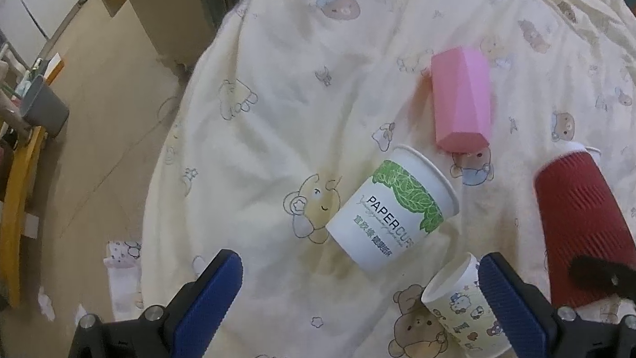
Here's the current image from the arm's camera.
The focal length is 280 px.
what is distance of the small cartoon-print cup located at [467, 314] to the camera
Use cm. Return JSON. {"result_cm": 16.9}
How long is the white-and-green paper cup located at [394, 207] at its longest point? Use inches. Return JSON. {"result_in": 3.3}
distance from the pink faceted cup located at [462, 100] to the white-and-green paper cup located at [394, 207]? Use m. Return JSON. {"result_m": 0.129}
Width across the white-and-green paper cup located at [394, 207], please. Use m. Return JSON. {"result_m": 0.058}
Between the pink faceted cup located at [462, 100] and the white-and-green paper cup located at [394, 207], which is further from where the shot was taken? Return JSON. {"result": "pink faceted cup"}
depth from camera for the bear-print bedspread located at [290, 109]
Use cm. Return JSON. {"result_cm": 23.0}
